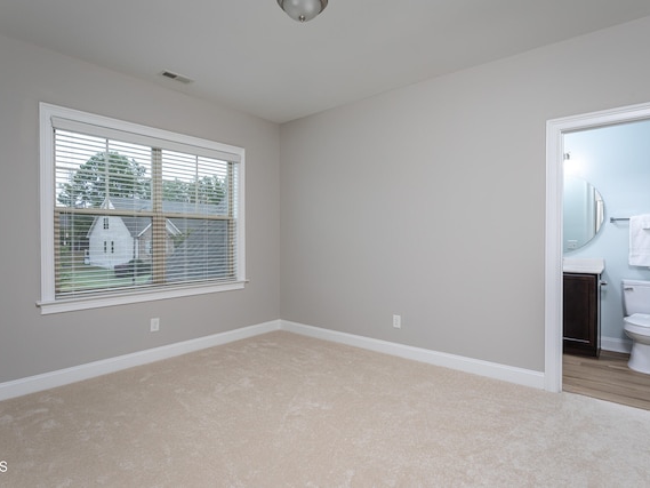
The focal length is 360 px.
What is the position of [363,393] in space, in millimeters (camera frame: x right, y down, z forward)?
(294, 1126, 2728)

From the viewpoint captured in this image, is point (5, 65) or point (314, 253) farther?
point (314, 253)

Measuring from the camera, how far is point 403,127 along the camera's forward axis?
140 inches

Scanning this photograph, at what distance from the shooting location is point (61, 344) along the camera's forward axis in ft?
9.79

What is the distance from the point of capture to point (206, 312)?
3.96 m

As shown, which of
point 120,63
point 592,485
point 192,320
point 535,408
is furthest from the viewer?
point 192,320

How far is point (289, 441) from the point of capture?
2099 mm

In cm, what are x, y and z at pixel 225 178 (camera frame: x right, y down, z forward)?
(-114, -75, 422)

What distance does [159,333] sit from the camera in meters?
3.58

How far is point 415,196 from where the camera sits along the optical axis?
349 cm

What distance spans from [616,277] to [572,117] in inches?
85.2

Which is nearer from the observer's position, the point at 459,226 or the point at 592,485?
the point at 592,485

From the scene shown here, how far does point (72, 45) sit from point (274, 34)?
5.08 ft

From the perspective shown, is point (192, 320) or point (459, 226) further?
point (192, 320)

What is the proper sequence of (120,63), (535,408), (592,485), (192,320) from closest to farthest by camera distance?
(592,485) < (535,408) < (120,63) < (192,320)

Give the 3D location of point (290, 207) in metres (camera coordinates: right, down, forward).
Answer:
(-0.43, -0.46, 4.62)

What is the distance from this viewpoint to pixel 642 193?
365 centimetres

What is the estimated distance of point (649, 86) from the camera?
2.36 metres

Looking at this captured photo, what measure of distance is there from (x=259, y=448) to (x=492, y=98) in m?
3.09

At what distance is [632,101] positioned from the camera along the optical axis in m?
2.41

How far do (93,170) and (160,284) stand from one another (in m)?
1.19

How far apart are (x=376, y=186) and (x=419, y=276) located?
3.36 feet

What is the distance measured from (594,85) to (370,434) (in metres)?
2.84
